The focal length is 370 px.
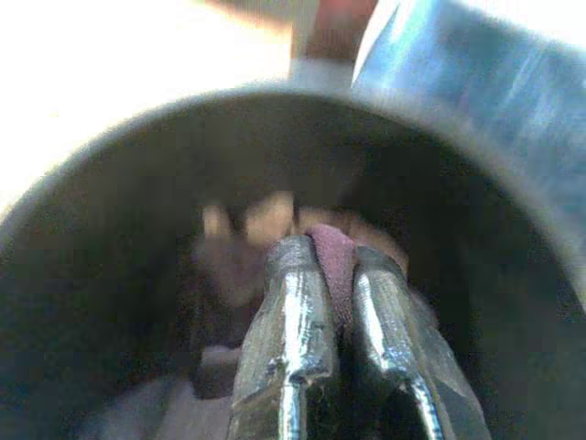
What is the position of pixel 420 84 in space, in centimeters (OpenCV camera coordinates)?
(12.5, -13.5, 37.2)

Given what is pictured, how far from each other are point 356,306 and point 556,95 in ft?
1.085

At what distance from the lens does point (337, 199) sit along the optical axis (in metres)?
0.312

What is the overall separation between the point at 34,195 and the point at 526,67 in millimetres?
348

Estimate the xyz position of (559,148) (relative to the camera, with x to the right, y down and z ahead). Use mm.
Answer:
(238, -64, 334)

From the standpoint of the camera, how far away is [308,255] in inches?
3.07

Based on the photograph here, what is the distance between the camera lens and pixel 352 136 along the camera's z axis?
240mm

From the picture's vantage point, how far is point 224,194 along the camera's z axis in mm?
304

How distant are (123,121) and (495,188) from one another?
19.8 centimetres

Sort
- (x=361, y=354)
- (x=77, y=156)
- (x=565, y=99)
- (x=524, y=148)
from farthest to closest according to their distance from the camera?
(x=524, y=148)
(x=565, y=99)
(x=77, y=156)
(x=361, y=354)

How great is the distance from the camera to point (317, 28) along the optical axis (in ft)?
1.598

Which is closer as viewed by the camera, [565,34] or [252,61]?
[565,34]

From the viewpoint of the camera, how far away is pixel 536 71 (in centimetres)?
29.5

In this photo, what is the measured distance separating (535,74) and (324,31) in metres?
0.276

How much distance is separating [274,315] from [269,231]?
0.272 meters

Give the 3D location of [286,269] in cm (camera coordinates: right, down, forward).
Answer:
(-0.2, 1.0, 7.3)

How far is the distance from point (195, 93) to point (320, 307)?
0.171 meters

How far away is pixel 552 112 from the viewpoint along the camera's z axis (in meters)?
0.313

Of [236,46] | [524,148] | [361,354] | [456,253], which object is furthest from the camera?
[236,46]

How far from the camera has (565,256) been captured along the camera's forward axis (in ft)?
0.570

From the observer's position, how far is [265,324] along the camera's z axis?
65mm

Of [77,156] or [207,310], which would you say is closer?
[77,156]
